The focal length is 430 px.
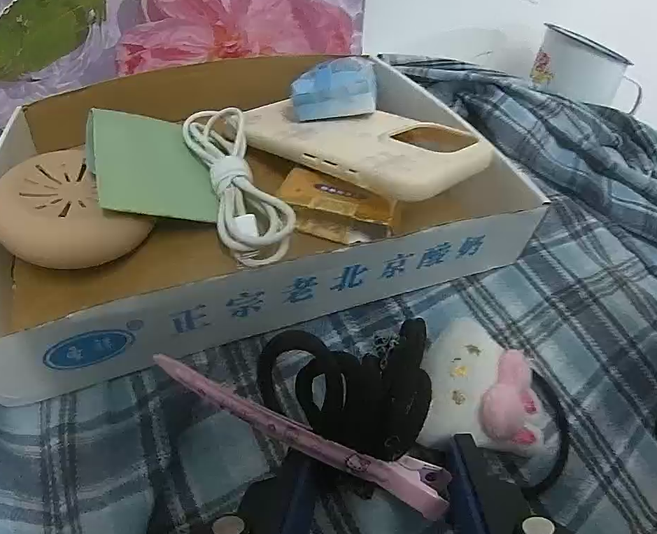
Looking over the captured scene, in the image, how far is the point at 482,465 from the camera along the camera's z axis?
91 millimetres

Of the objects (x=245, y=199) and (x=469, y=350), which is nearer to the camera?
(x=469, y=350)

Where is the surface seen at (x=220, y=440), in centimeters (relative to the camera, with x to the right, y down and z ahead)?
(-3.5, 5.3, 12.4)

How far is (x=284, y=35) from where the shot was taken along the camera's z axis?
0.290 meters

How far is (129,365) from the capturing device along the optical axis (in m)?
0.130

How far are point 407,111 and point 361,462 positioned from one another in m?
0.218

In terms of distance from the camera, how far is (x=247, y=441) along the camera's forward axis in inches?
4.91

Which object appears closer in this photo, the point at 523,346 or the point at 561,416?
the point at 561,416

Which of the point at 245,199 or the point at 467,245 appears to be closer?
the point at 467,245

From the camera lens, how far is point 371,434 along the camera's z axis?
0.338 ft

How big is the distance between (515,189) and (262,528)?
0.582ft

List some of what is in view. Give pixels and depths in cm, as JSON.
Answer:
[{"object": "pink hair clip", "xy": [306, 432], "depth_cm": 10.6}, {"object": "cardboard box", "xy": [270, 309], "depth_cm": 14.2}, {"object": "plaid cloth", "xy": [33, 458], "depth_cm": 10.7}]

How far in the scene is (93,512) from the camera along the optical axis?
94 millimetres

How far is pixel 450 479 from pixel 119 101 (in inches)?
10.27

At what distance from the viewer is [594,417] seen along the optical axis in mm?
137

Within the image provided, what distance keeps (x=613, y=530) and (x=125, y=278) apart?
0.209 meters

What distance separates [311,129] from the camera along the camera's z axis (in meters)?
0.210

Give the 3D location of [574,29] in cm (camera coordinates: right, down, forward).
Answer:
(30.8, -33.6, 44.4)
